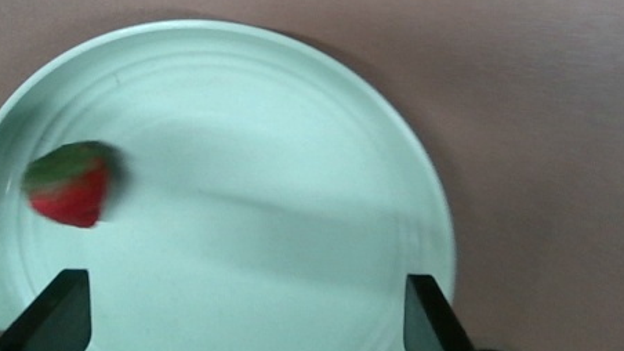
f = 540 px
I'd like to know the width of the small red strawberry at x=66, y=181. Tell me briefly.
About 3.2 centimeters.

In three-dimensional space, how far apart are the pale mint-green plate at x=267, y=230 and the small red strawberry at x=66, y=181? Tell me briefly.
Close to 8.5 centimeters.

